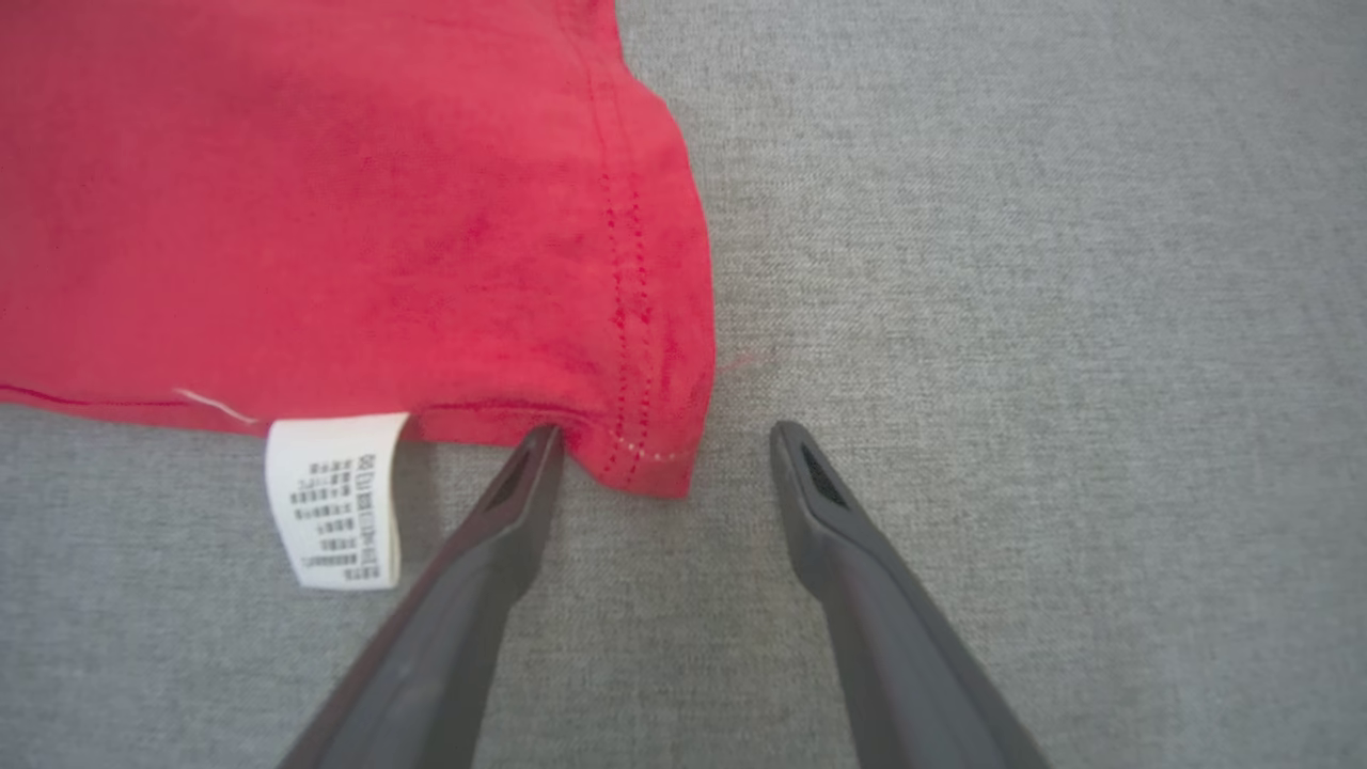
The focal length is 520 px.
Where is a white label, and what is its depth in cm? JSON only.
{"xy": [329, 455], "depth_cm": 9.1}
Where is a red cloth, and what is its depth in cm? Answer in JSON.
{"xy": [354, 212], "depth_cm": 10.6}
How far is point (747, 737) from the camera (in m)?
0.092
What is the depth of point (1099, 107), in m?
0.129
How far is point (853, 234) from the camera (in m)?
0.116
